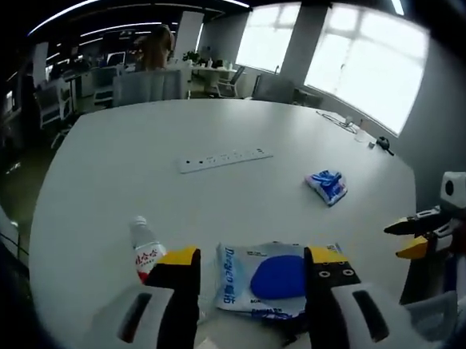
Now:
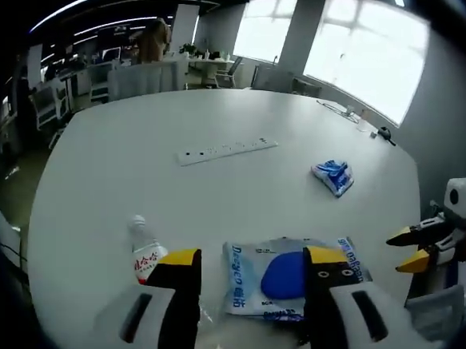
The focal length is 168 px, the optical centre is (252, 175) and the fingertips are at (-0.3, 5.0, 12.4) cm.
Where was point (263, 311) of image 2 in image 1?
[251, 309]
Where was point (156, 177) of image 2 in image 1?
[157, 182]
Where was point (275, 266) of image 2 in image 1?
[264, 268]
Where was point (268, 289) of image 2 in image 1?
[257, 288]
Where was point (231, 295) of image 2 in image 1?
[222, 292]
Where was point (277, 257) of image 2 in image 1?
[267, 260]
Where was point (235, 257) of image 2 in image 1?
[228, 258]
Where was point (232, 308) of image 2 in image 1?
[222, 304]
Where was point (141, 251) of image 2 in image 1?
[142, 248]
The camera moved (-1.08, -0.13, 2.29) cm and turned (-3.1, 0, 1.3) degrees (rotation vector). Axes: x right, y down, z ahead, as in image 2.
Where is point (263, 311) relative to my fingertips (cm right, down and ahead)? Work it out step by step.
Match in image 1: (251, 309)
Lens distortion: too large to triangulate
Depth by eye ≈ 15.3 cm
Right of the camera ≈ 1.3 cm
Down from the camera ≈ 16.5 cm
From the fingertips = (right, down, depth) − fingertips = (1.3, 16.5, 15.3) − (-0.3, 5.0, 12.4) = (1.6, 11.5, 2.9) cm
Between the fingers? no
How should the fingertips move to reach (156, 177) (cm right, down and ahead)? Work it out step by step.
Match in image 1: (157, 182)
Lens distortion: too large to triangulate
Depth by eye ≈ 30.2 cm
Right of the camera ≈ -19.5 cm
Down from the camera ≈ 0.4 cm
From the fingertips = (right, down, depth) − fingertips = (-19.5, 0.4, 30.2) − (-0.3, 5.0, 12.4) = (-19.2, -4.6, 17.8) cm
Between the fingers? no
